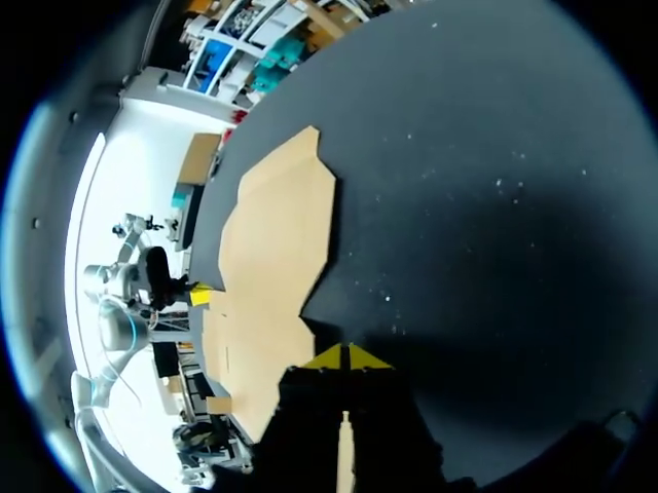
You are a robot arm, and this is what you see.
Going straight from the cardboard @ (272, 258) to the spot at pixel (268, 327) covers 6.8 centimetres.
The distance of the spot at pixel (312, 138) from the spot at pixel (397, 146) is about 10.4 centimetres.
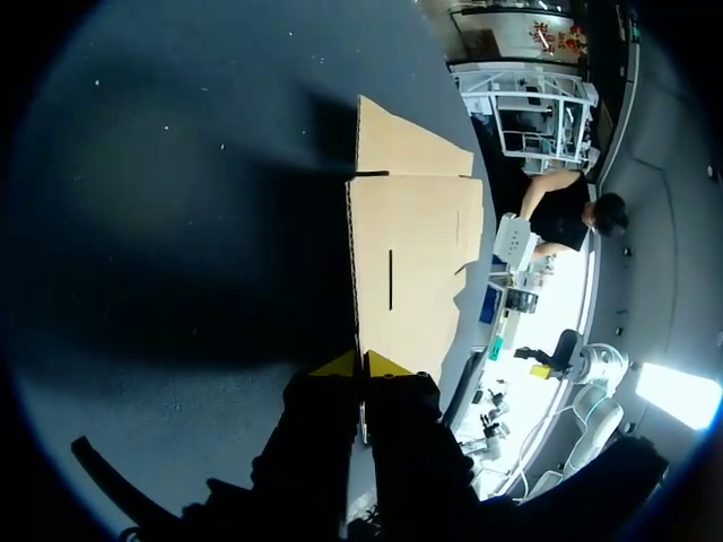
Going straight from the spot at pixel (368, 295) to the cardboard @ (412, 260) covers 6.0 centimetres.
The distance of the spot at pixel (184, 184) from the spot at pixel (464, 391) is about 147.8 centimetres.
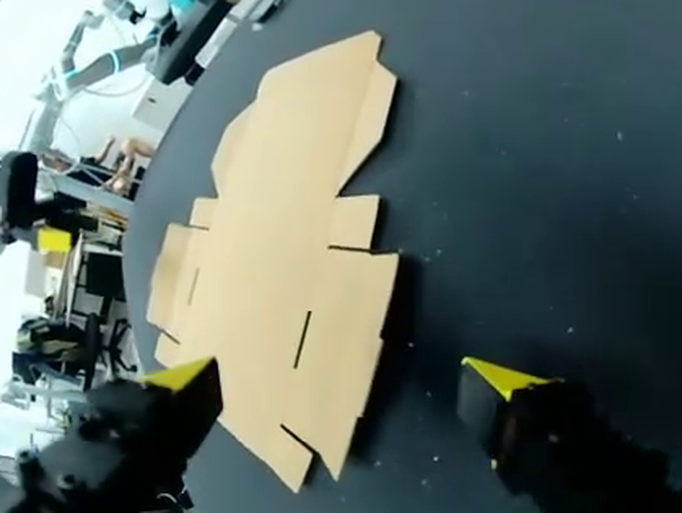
Going straight from the cardboard @ (284, 223) to the spot at pixel (331, 507) covers 23.1 centimetres.
The distance of the spot at pixel (300, 196) from the spot at pixel (508, 500) is about 26.9 centimetres.
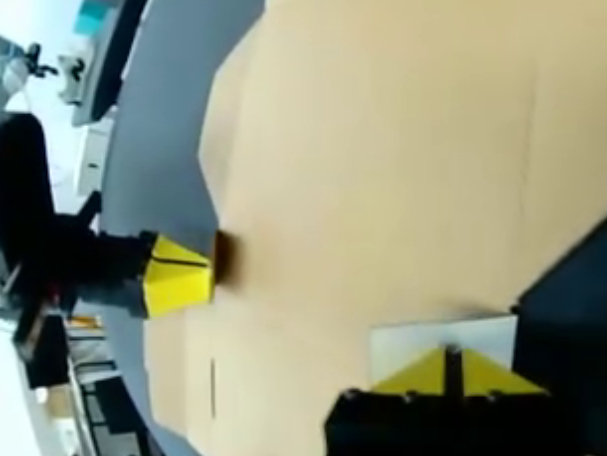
Going straight from the spot at pixel (379, 174) to the box @ (422, 120) covers 2.7 centimetres.
The distance of the spot at pixel (403, 371) from the spot at pixel (606, 339) is about 5.6 centimetres.
